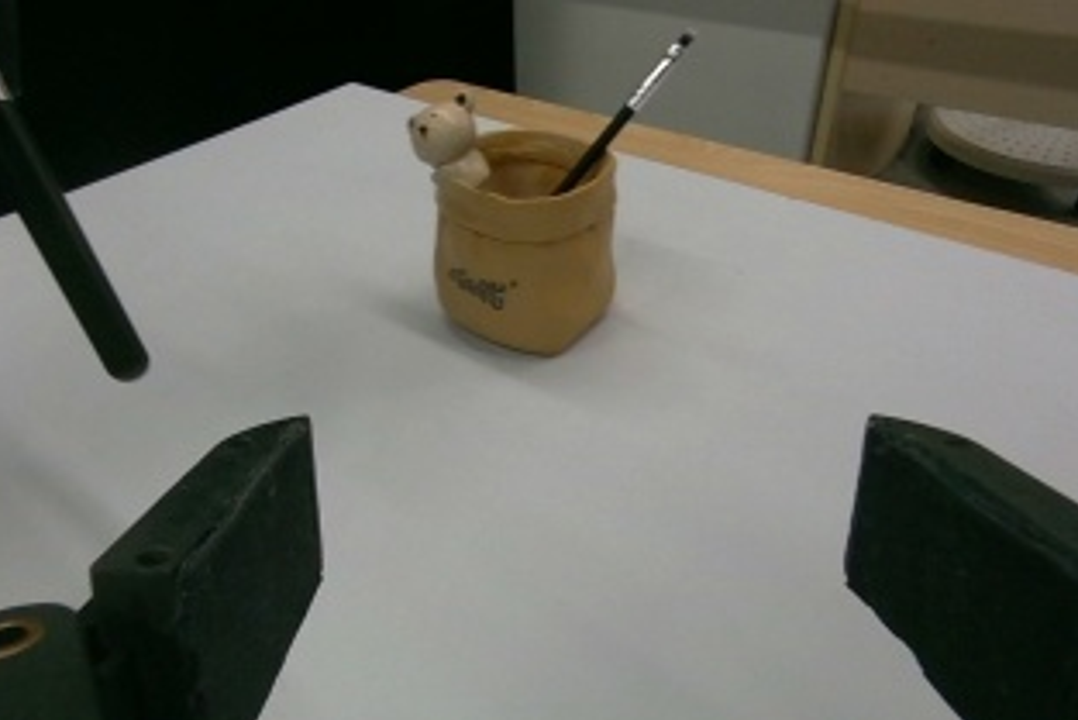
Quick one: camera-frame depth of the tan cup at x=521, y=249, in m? 0.304
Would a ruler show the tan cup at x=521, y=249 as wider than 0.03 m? Yes.
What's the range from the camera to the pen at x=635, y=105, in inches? 12.1
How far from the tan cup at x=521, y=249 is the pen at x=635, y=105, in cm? 7.6
